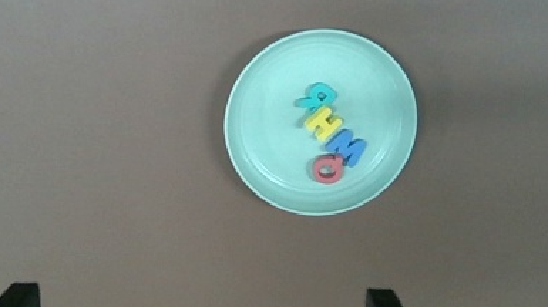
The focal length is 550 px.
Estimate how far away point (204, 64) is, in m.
0.58
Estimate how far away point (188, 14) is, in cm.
56.7
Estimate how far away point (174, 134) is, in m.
0.60
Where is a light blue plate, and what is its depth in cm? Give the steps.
Location: (271, 147)
Endpoints: (253, 190), (388, 54)
Size in the image = sqrt((388 - 253)^2 + (190 - 54)^2) = 192 px
Real size: about 20.1 cm
Distance from the camera = focal length * real size / size in the image = 550 * 20.1 / 192 = 57.6 cm
